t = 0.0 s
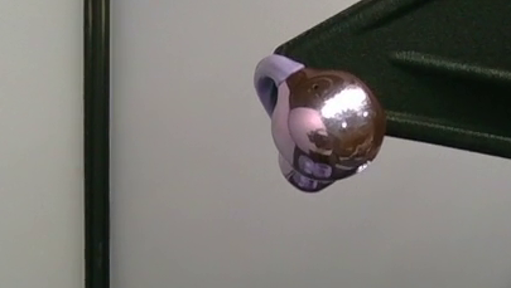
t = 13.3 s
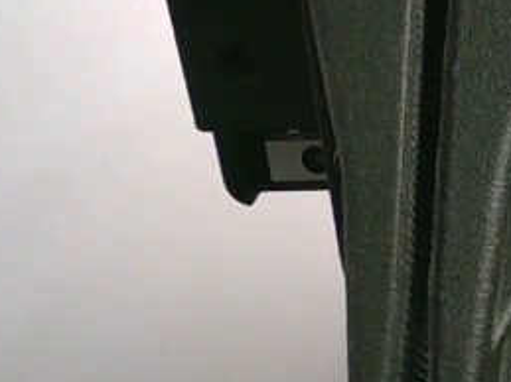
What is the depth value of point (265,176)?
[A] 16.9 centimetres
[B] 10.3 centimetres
[A]
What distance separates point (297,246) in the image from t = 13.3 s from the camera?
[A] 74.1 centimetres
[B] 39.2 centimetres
[A]
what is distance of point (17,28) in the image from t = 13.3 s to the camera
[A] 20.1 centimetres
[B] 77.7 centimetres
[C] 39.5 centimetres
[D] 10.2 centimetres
[B]
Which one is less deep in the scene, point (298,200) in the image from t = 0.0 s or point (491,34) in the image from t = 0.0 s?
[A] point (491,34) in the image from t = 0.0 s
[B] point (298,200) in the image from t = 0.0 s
[A]
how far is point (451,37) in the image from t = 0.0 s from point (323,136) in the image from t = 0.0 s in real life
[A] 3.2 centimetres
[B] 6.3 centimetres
[A]
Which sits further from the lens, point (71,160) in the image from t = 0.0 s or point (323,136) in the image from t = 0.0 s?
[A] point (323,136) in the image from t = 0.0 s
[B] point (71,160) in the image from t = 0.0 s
[B]
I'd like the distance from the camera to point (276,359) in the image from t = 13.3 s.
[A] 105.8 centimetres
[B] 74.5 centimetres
[B]
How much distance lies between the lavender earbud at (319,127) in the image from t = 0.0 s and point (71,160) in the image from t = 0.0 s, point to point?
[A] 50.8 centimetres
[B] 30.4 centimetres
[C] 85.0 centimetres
[C]
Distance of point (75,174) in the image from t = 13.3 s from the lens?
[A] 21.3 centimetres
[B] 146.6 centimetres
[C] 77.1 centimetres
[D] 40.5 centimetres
[C]
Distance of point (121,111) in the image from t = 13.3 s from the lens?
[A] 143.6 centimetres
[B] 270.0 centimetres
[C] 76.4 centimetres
[C]
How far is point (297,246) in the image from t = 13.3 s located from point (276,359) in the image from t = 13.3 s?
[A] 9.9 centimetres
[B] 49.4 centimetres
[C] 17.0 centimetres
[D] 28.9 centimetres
[A]
